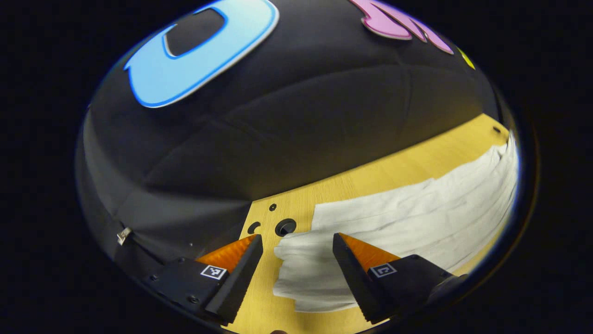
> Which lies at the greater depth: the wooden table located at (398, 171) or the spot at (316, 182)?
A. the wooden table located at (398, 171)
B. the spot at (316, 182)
B
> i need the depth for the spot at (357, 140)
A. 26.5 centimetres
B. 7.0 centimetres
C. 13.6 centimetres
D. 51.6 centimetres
A
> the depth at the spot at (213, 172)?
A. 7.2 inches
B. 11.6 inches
B
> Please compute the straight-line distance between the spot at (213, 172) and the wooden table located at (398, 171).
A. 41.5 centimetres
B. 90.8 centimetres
A
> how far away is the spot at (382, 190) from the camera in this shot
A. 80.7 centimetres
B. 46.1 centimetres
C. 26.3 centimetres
C
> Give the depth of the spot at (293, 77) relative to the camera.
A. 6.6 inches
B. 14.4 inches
A
